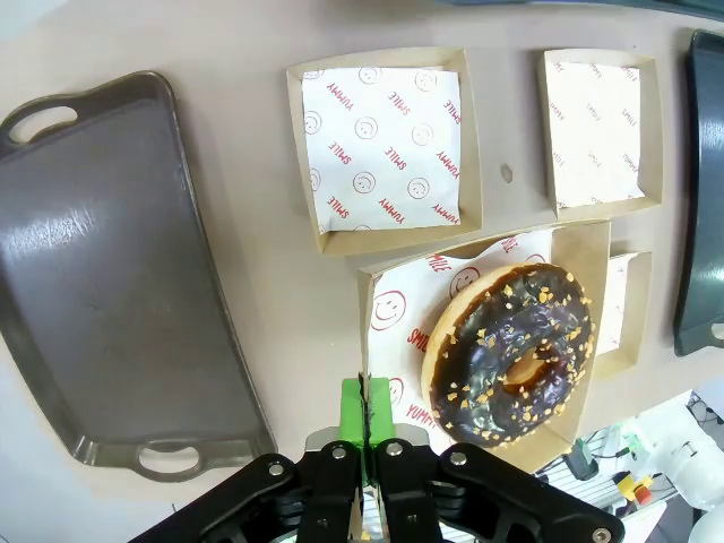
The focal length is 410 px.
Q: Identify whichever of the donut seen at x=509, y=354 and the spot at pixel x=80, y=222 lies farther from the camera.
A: I think the spot at pixel x=80, y=222.
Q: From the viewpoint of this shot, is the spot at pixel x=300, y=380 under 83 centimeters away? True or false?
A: true
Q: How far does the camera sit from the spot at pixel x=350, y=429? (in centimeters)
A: About 11.7 centimeters from the camera.
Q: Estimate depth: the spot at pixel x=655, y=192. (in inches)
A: The depth is 12.8 inches.
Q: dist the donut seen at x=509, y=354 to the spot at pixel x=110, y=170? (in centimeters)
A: My estimate is 33.0 centimeters.
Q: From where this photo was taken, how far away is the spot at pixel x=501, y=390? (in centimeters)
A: Somewhere near 16.0 centimeters.
